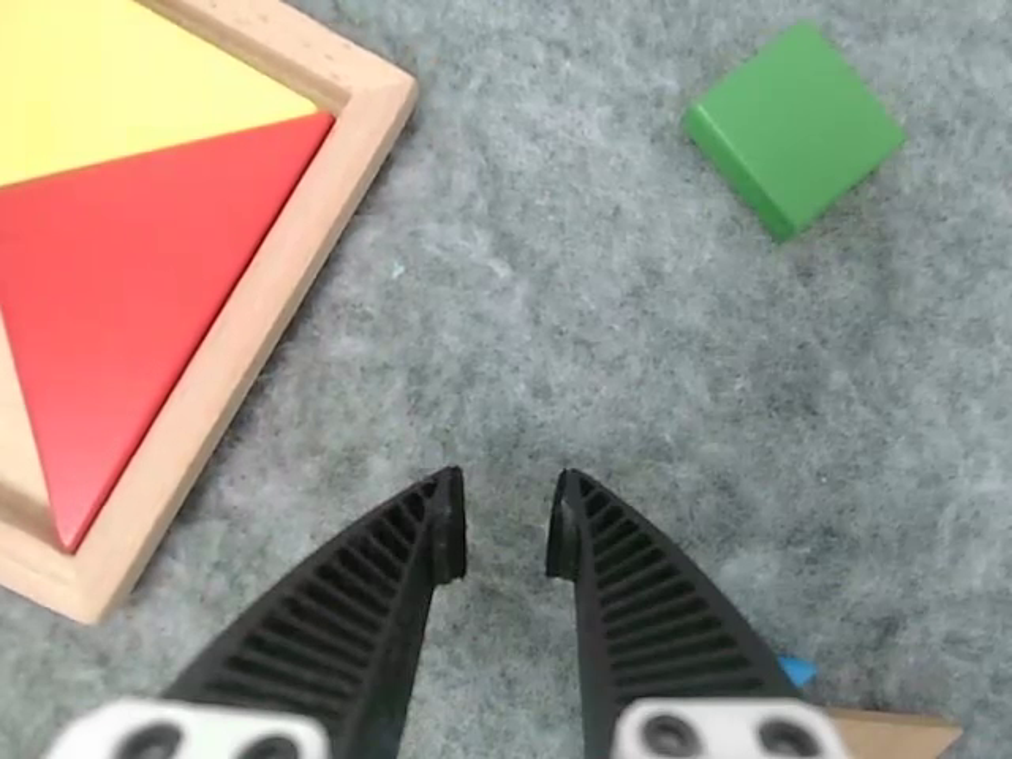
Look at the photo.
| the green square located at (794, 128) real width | 3.7 cm |
